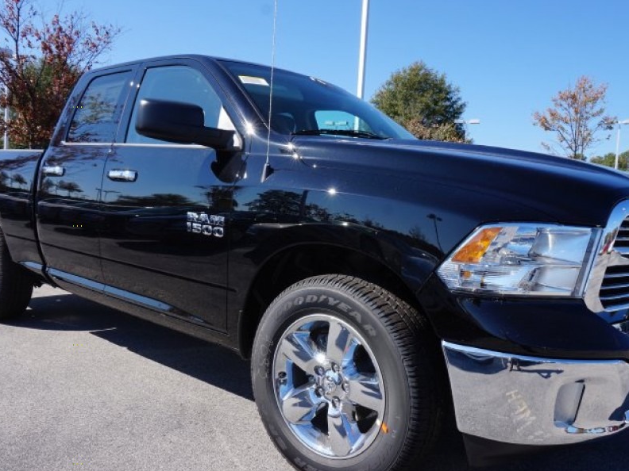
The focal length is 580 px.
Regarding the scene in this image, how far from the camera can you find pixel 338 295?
89.4 inches

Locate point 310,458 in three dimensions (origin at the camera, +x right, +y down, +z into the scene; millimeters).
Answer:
(-14, 919, 2361)

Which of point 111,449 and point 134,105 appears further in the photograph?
point 134,105

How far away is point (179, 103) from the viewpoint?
2652 mm

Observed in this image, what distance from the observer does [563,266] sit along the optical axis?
6.33 feet

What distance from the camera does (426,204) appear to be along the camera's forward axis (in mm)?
2094

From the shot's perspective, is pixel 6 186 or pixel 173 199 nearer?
pixel 173 199

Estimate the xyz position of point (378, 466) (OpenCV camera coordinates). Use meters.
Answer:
(0.24, 0.87, 2.15)

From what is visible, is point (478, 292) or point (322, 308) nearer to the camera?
point (478, 292)

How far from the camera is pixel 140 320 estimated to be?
199 inches

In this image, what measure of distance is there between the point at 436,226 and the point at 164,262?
1587 mm

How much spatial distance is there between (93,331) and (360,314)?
125 inches

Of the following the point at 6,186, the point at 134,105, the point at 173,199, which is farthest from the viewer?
the point at 6,186

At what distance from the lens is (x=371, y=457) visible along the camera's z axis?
2183mm

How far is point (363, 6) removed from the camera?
511 inches

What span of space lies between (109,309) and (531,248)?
448 cm

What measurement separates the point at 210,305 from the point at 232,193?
58cm

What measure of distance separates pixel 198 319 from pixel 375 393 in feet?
3.68

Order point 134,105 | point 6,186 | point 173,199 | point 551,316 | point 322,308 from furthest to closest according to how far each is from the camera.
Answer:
1. point 6,186
2. point 134,105
3. point 173,199
4. point 322,308
5. point 551,316

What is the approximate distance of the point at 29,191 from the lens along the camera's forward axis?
163 inches

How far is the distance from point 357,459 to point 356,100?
2379 millimetres

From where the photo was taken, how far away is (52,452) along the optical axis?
102 inches

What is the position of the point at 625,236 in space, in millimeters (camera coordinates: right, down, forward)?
(1121, 4, 2080)
